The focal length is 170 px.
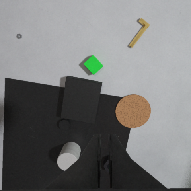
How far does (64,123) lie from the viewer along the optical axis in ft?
1.42

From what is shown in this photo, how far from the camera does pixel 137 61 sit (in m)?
0.40

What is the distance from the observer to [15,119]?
45.5 centimetres

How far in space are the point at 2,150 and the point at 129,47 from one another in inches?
16.92

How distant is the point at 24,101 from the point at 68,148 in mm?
161

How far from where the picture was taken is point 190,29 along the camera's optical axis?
1.241 feet

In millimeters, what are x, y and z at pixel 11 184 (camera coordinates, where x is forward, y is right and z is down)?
(504, -239, 252)

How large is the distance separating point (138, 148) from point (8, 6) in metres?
0.46

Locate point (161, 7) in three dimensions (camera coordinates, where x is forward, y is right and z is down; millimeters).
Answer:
(372, 144, -192)

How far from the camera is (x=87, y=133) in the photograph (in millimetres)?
452

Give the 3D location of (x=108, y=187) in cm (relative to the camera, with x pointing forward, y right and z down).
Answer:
(48.9, 3.8, 26.2)

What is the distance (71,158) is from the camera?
1.348ft

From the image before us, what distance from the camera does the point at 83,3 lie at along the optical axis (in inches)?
14.96

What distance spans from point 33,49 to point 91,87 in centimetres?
16.3

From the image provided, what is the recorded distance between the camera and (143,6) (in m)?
0.37

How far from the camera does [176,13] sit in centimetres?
37.2

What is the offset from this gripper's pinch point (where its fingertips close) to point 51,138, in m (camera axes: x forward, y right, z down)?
(0.337, -0.122, 0.078)

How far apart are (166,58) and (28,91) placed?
0.34 metres

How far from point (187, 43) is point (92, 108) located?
265mm
